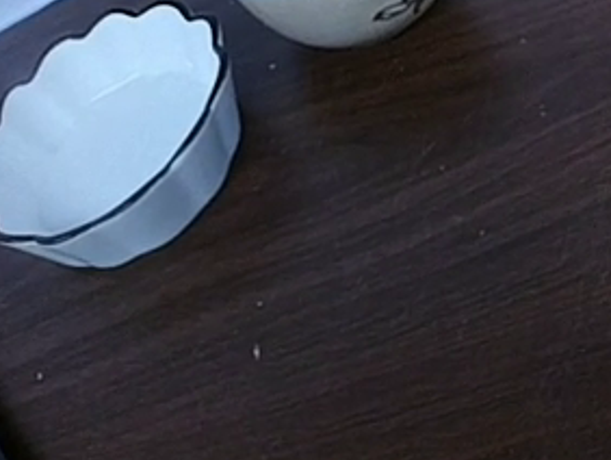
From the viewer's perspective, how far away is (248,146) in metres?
0.34

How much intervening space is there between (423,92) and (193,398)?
162mm

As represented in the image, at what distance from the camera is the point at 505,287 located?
0.831 ft

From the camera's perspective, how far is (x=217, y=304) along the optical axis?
29.5cm

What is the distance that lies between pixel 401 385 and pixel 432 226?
6.4 centimetres

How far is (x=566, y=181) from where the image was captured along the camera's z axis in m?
0.27

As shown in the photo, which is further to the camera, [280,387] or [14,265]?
[14,265]

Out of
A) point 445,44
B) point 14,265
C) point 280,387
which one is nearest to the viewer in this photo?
point 280,387

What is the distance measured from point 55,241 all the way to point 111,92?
12.1cm

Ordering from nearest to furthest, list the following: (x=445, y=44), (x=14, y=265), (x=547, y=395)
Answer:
(x=547, y=395)
(x=445, y=44)
(x=14, y=265)

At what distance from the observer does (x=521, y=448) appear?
22.1 cm

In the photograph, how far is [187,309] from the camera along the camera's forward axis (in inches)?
11.82

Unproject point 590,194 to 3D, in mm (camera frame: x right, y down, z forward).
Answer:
(106, -13, 259)

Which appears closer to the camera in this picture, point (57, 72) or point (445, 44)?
point (445, 44)

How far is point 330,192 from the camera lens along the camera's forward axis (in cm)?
30.5

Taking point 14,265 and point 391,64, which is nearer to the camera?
point 391,64

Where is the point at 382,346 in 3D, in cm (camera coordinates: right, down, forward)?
(2.7, 4.1, 25.9)

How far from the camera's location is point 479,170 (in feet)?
0.93

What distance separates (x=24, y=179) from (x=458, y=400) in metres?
0.24

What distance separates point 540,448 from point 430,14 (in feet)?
0.70

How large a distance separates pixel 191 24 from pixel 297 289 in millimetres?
139

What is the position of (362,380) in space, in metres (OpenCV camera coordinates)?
(0.020, 0.053, 0.255)

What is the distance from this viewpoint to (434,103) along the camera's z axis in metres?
0.31
